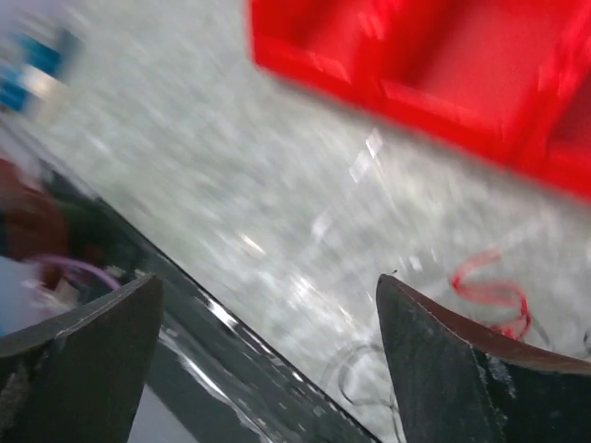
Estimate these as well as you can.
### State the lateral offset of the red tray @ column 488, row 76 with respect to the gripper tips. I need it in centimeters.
right: 16.8 centimeters

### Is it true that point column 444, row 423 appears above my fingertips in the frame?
no

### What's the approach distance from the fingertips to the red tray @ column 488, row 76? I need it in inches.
roughly 8.4 inches

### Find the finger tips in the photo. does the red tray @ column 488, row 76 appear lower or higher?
higher

